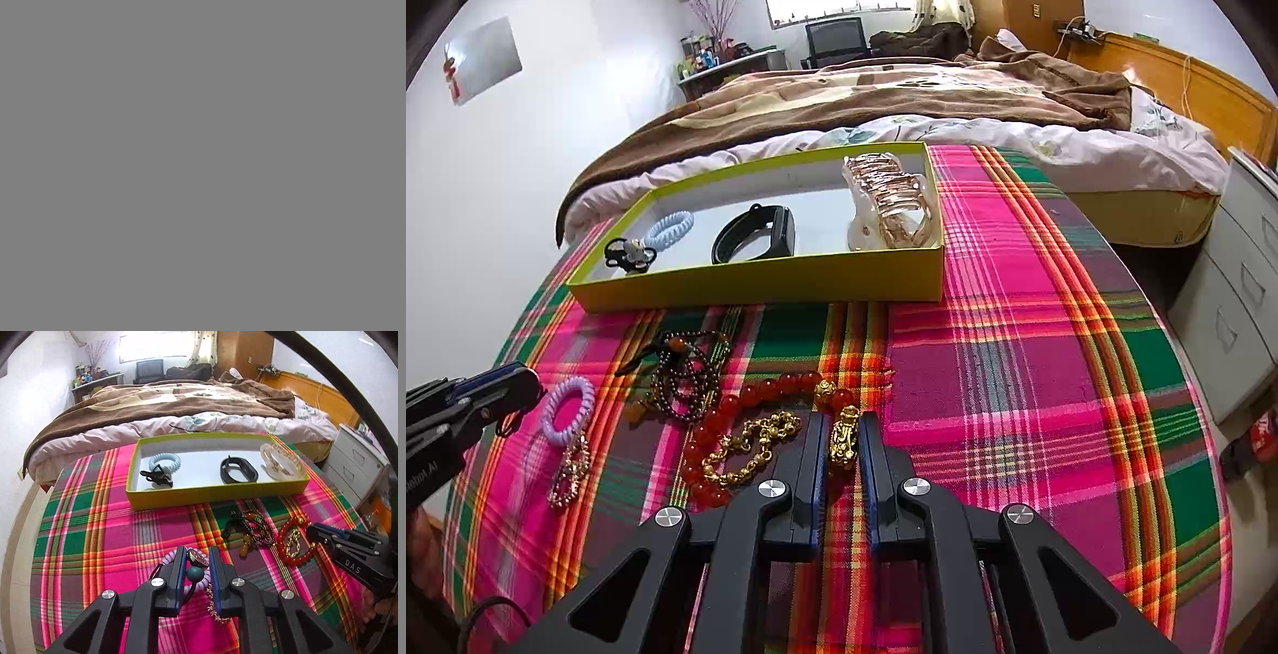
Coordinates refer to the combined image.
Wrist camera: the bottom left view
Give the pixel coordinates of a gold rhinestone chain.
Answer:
(212, 612)

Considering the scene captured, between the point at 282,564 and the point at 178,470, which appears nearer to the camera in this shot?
the point at 282,564

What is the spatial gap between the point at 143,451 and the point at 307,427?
927mm

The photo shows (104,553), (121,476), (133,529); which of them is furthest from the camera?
(121,476)

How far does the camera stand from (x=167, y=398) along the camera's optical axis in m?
0.847

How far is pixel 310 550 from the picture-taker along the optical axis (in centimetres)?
16.6

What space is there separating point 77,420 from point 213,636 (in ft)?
2.876

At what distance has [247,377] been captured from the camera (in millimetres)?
1663

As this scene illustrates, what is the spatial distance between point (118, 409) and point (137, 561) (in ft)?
2.695

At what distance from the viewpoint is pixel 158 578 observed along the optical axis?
7.1 cm

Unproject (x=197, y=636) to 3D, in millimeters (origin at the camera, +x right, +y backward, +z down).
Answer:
(-1, -103, 127)

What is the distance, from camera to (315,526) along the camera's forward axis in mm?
171

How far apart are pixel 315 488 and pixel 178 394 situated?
40.71 inches

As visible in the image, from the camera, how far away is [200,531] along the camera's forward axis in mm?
186

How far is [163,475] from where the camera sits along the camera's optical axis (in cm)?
22.1

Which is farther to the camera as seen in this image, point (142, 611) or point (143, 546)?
point (143, 546)

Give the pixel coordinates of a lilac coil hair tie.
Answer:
[171,559]

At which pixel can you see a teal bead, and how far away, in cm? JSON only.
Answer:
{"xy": [196, 573], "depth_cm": 9.9}

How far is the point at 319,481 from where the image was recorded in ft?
0.923

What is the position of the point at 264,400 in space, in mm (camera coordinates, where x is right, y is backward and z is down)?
(505, -1061, -735)
